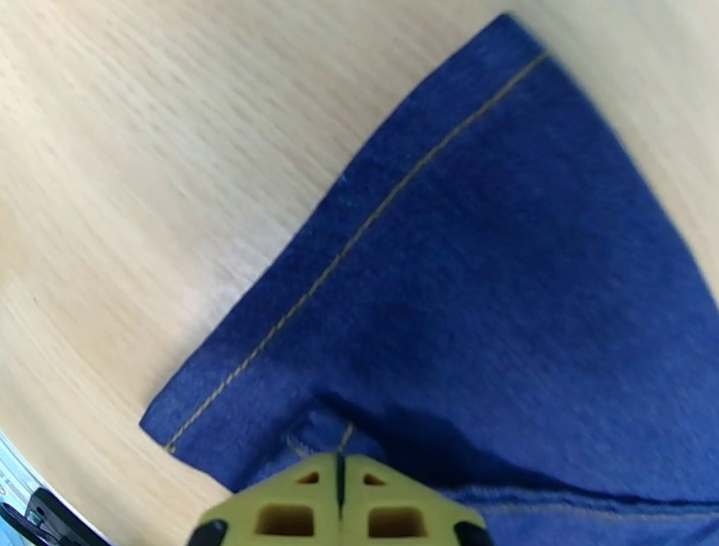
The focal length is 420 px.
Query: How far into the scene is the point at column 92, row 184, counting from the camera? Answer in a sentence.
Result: In this image, the depth of the point at column 92, row 184 is roughly 10 cm.
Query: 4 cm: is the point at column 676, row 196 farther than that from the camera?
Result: yes
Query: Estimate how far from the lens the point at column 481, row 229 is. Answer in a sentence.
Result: The distance from the camera to the point at column 481, row 229 comes out to 10 cm.
